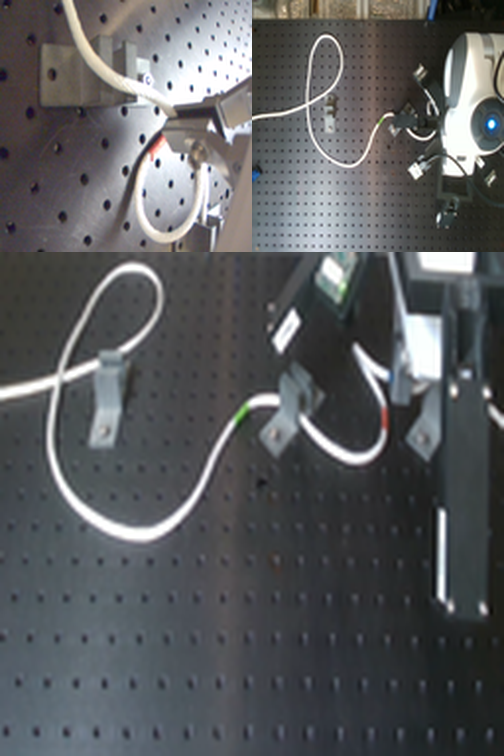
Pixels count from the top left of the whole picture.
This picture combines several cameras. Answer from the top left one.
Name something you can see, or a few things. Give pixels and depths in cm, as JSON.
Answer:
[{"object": "grey clip", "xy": [83, 73], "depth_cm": 12.8}]

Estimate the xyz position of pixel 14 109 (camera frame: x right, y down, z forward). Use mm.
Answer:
(-65, -8, 107)

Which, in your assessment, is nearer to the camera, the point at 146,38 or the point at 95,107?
the point at 95,107

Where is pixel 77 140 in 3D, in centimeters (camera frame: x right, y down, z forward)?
(-3.3, 0.6, 13.2)

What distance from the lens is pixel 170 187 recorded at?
0.188 metres

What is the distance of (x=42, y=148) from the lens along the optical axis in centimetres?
11.8

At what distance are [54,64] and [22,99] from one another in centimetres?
2.5

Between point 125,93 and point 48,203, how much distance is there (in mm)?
70

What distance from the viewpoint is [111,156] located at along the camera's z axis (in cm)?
14.8

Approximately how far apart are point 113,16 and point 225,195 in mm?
228

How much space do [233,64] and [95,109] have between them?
0.731 feet

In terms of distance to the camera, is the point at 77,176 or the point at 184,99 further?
the point at 184,99

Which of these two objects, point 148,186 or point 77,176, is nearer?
point 77,176

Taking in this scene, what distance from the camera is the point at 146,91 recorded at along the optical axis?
0.118 m

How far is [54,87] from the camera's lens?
11.9cm

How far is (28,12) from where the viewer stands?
0.358 feet

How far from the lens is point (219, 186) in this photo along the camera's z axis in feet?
0.797

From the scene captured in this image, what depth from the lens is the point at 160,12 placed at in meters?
0.176
